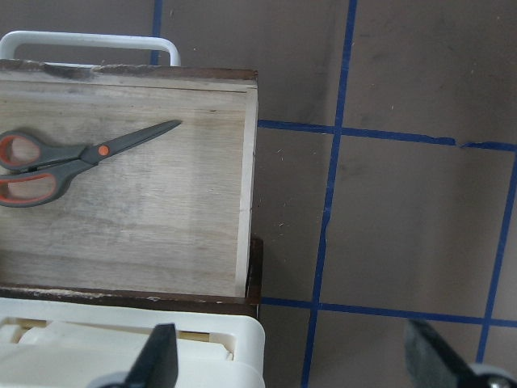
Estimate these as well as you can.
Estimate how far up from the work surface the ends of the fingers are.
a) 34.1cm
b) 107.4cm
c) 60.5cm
a
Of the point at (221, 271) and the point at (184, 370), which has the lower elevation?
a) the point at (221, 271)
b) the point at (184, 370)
a
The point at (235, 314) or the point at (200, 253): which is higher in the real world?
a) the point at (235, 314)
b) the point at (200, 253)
a
